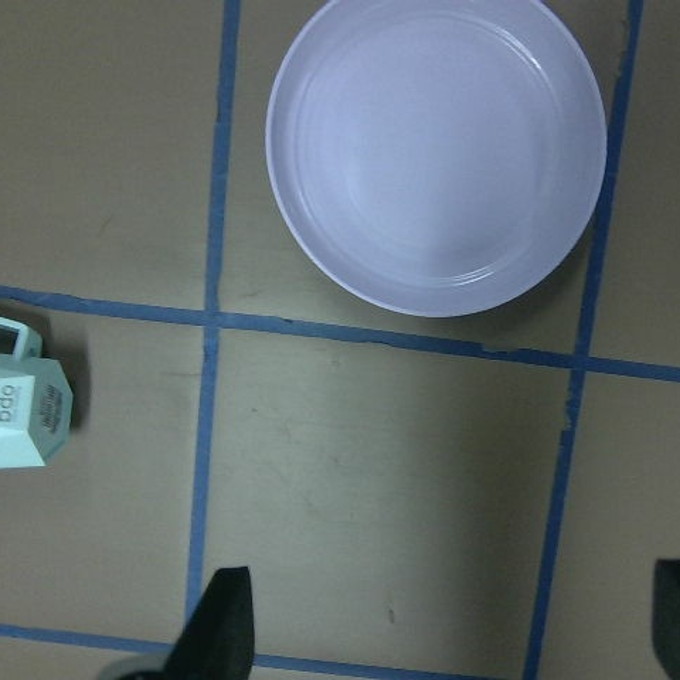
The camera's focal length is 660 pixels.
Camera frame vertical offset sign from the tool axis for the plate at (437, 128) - Up
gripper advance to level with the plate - 267 mm
